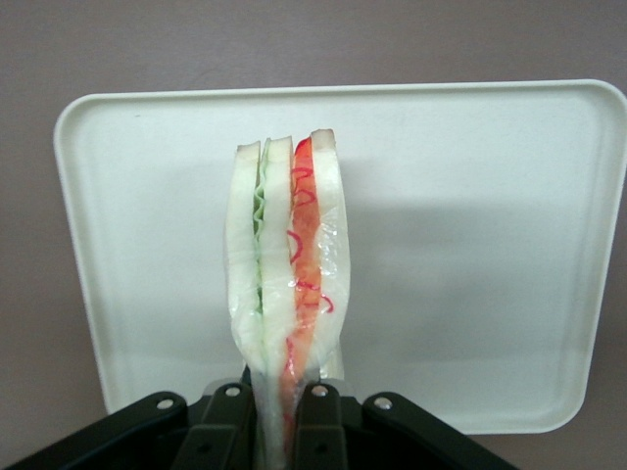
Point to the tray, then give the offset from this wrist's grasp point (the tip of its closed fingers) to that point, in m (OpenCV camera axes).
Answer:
(470, 245), offset (0.123, -0.049, 0.108)

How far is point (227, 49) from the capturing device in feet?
0.796

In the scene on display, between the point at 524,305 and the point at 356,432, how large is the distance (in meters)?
0.228

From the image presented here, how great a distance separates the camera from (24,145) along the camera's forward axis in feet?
0.856

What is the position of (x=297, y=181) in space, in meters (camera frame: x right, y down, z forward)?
(-0.008, -0.025, 0.162)

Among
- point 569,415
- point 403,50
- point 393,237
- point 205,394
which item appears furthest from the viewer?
point 569,415

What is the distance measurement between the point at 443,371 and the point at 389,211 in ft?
0.450

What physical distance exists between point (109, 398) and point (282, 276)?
24.9 centimetres

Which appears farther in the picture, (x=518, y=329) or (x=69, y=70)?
(x=518, y=329)

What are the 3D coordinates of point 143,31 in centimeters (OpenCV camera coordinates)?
(-11.0, -13.3, 24.1)

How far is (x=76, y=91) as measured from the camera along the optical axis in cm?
25.1

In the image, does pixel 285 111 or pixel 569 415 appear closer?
pixel 285 111

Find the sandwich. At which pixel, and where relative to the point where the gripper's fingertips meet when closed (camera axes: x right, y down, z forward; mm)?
(286, 294), offset (1, -32, -22)

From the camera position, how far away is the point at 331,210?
0.155m

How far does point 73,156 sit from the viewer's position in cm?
25.7

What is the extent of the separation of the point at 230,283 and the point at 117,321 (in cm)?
19.4

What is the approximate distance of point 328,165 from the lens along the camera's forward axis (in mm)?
163

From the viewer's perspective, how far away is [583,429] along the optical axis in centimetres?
31.0

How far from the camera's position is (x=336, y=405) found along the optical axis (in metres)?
0.111
